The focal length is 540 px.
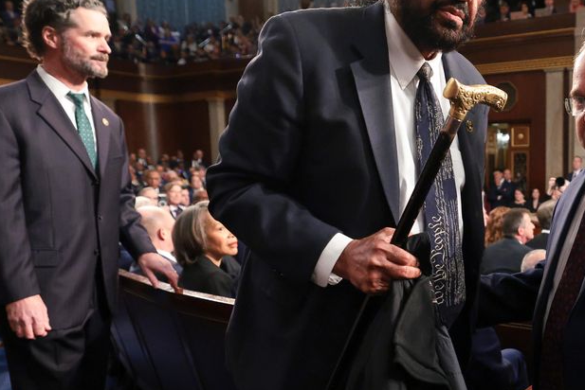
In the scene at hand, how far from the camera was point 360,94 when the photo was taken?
111 cm

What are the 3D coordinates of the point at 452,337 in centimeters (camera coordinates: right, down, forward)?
(40, 36, 135)

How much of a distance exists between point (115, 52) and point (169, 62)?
1603mm

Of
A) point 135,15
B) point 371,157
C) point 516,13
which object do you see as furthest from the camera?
point 135,15

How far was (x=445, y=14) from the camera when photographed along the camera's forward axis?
1.09 metres

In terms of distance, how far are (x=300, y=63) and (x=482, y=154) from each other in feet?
1.65

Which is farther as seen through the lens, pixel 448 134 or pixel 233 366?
pixel 233 366

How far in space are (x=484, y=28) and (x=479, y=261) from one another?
1074 centimetres

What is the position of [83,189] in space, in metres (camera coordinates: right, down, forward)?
(-0.71, -0.02, 1.96)

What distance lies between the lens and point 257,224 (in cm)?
106

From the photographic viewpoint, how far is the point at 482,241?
1.29 metres

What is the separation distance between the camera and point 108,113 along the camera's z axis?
2164 millimetres

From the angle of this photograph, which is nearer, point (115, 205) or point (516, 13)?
point (115, 205)

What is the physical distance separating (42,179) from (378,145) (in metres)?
1.26

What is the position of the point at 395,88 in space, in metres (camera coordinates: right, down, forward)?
(0.23, -0.24, 1.18)

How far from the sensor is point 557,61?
33.1 feet

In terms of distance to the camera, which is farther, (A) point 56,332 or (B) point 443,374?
(A) point 56,332

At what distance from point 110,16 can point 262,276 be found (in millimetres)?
17017

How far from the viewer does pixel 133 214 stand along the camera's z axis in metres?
2.23

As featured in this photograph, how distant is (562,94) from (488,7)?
267 centimetres

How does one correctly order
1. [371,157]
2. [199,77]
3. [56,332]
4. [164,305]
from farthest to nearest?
[199,77] → [164,305] → [56,332] → [371,157]

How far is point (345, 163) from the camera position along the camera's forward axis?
111 cm

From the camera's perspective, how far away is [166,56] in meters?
16.5
